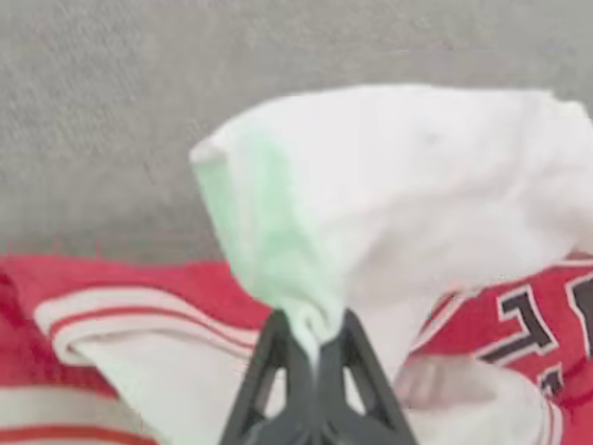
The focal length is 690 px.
Input: Depth estimate for pixel column 362, row 27, please. Use inches. A rough figure will do.
Output: 14
Input: Which sits closer to the camera, pixel column 180, row 141 or pixel column 69, row 299, in this frame?
Output: pixel column 69, row 299
Input: Report the depth value at pixel column 225, row 63. Use inches. A rough figure will do.
Output: 11
Input: Work out how far pixel column 89, row 24 is from the camera's viewpoint. Use inches. A rough figure will do.
Output: 11
Input: Depth to pixel column 81, row 249, please. Use inches. A rough figure will do.
Output: 9
